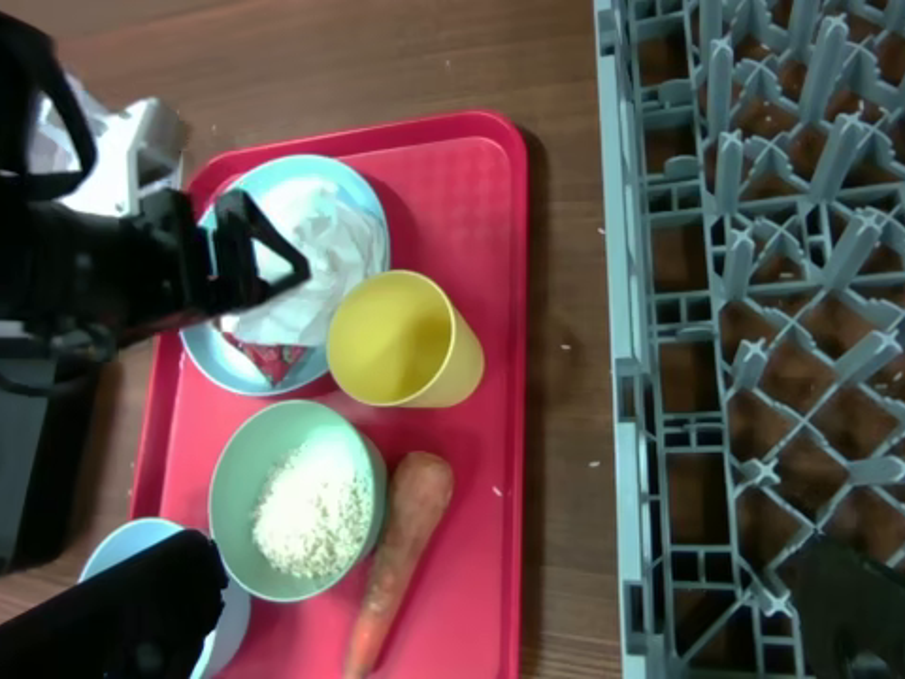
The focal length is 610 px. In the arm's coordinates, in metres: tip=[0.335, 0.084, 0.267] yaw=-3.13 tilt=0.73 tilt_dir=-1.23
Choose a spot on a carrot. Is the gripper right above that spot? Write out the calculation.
Carrot: pixel (421, 483)
Going straight down, the gripper lands at: (620, 523)
Gap right in the picture ≈ -0.120 m
Gap up in the picture ≈ 0.017 m
Picture right, in the arm's axes = (cos(yaw), sin(yaw)) = (cos(-3.13), sin(-3.13)) = (-1.000, -0.012)
Picture up, in the arm's axes = (-sin(yaw), cos(yaw)) = (0.012, -1.000)
Move = gap right × picture right + gap up × picture up = -0.120 × (-1.000, -0.012) + 0.017 × (0.012, -1.000) = (0.120, -0.016) m
New position = tip + move = (0.335, 0.084) + (0.120, -0.016) = (0.455, 0.068) m
Distance to move = √(0.120² + (-0.016)²) = 0.121 m
Lined up (within 0.02 m)? 0.121 ≥ 0.02, so no
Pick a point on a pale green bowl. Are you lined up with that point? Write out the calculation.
Pale green bowl: pixel (291, 423)
Going straight down, the gripper lands at: (620, 523)
Gap right in the picture ≈ -0.215 m
Gap up in the picture ≈ 0.055 m
Picture right, in the arm's axes = (cos(yaw), sin(yaw)) = (cos(-3.13), sin(-3.13)) = (-1.000, -0.012)
Picture up, in the arm's axes = (-sin(yaw), cos(yaw)) = (0.012, -1.000)
Move = gap right × picture right + gap up × picture up = -0.215 × (-1.000, -0.012) + 0.055 × (0.012, -1.000) = (0.216, -0.052) m
New position = tip + move = (0.335, 0.084) + (0.216, -0.052) = (0.551, 0.032) m
Distance to move = √(0.216² + (-0.052)²) = 0.222 m
Lined up (within 0.02 m)? 0.222 ≥ 0.02, so no
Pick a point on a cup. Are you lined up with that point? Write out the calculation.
Cup: pixel (404, 349)
Going straight down, the gripper lands at: (620, 523)
Gap right in the picture ≈ -0.140 m
Gap up in the picture ≈ 0.101 m
Picture right, in the arm's axes = (cos(yaw), sin(yaw)) = (cos(-3.13), sin(-3.13)) = (-1.000, -0.012)
Picture up, in the arm's axes = (-sin(yaw), cos(yaw)) = (0.012, -1.000)
Move = gap right × picture right + gap up × picture up = -0.140 × (-1.000, -0.012) + 0.101 × (0.012, -1.000) = (0.141, -0.099) m
New position = tip + move = (0.335, 0.084) + (0.141, -0.099) = (0.476, -0.015) m
Distance to move = √(0.141² + (-0.099)²) = 0.172 m
Lined up (within 0.02 m)? 0.172 ≥ 0.02, so no
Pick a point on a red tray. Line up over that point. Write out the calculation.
Red tray: pixel (442, 163)
Going straight down, the gripper lands at: (620, 523)
Gap right in the picture ≈ -0.129 m
Gap up in the picture ≈ 0.246 m
Picture right, in the arm's axes = (cos(yaw), sin(yaw)) = (cos(-3.13), sin(-3.13)) = (-1.000, -0.012)
Picture up, in the arm's axes = (-sin(yaw), cos(yaw)) = (0.012, -1.000)
Move = gap right × picture right + gap up × picture up = -0.129 × (-1.000, -0.012) + 0.246 × (0.012, -1.000) = (0.132, -0.244) m
New position = tip + move = (0.335, 0.084) + (0.132, -0.244) = (0.467, -0.160) m
Distance to move = √(0.132² + (-0.244)²) = 0.277 m
Lined up to begin with (within 0.02 m)? 0.277 ≥ 0.02, so no
